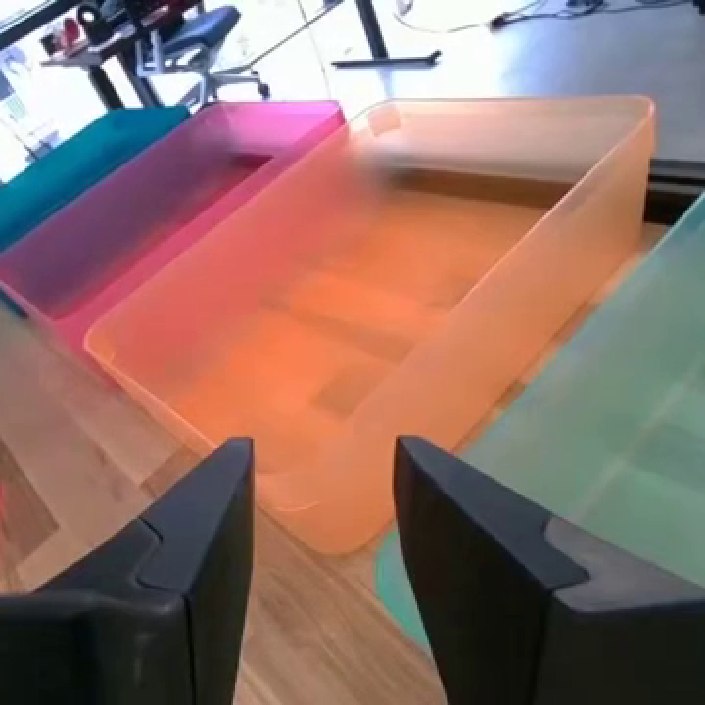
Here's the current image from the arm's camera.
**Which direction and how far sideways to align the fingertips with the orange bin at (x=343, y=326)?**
Estimate: 3.1 centimetres right.

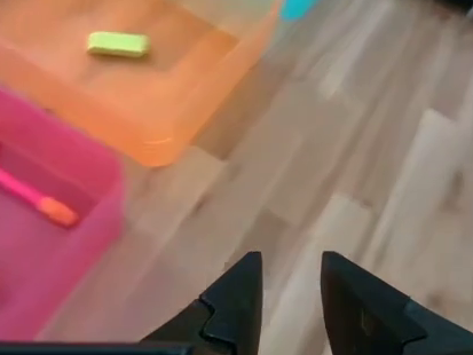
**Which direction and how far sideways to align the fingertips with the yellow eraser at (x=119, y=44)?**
Estimate: 13.7 centimetres left.

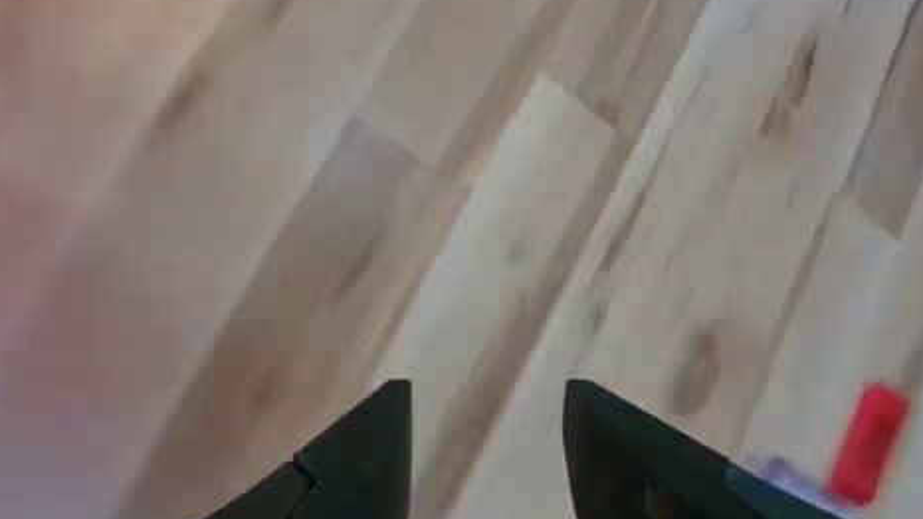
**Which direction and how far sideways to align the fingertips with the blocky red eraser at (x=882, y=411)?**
Estimate: 17.4 centimetres right.

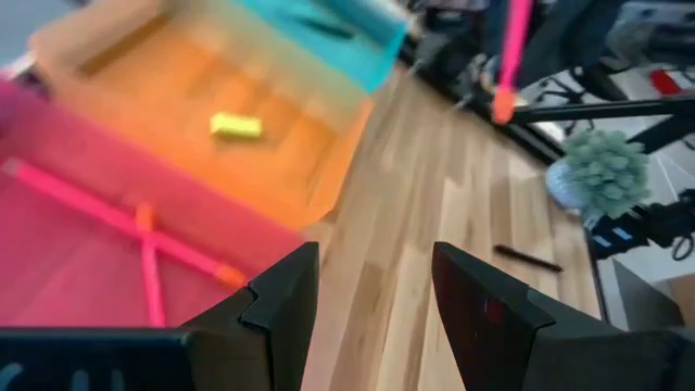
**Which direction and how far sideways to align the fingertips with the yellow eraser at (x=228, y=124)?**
Estimate: 13.7 centimetres left.

